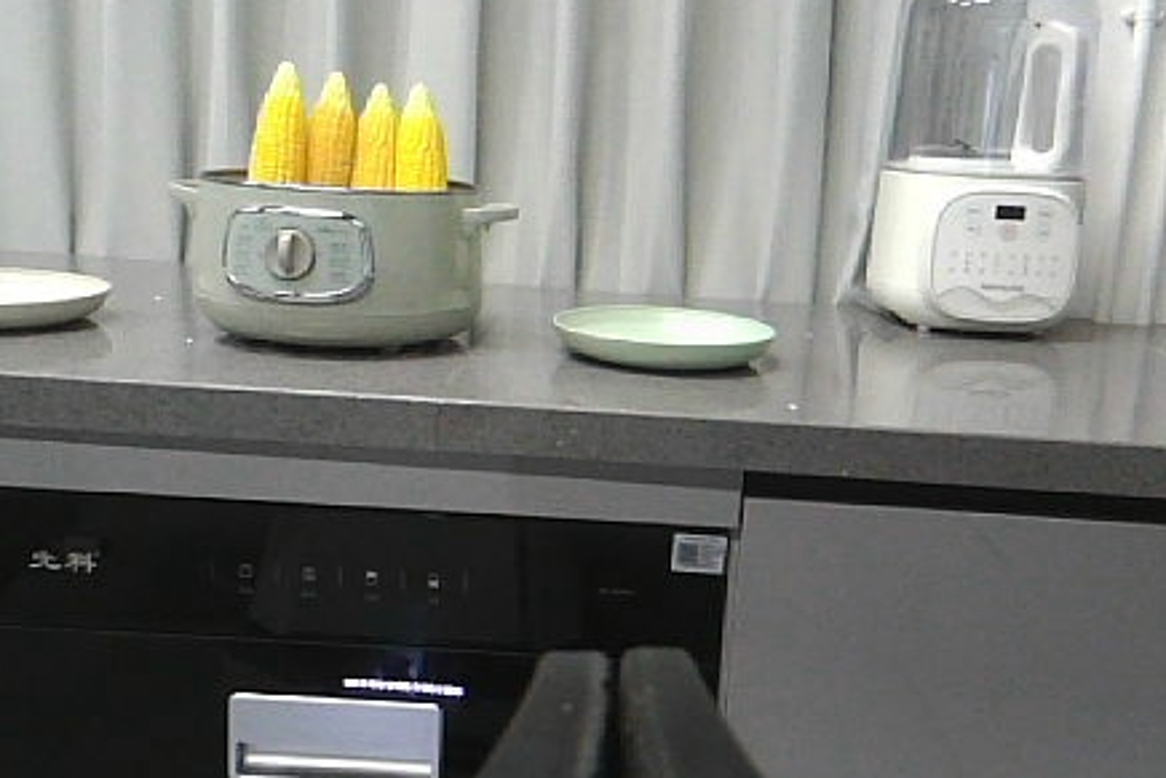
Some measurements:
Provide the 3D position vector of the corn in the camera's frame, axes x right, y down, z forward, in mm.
(-296, -245, 1168)

